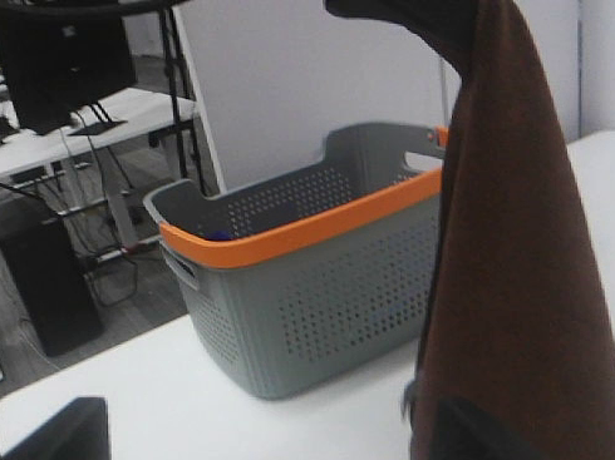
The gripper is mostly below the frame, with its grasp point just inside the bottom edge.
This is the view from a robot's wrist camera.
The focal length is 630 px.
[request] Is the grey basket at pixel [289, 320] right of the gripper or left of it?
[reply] Right
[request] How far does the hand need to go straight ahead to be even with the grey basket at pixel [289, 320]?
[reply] 361mm
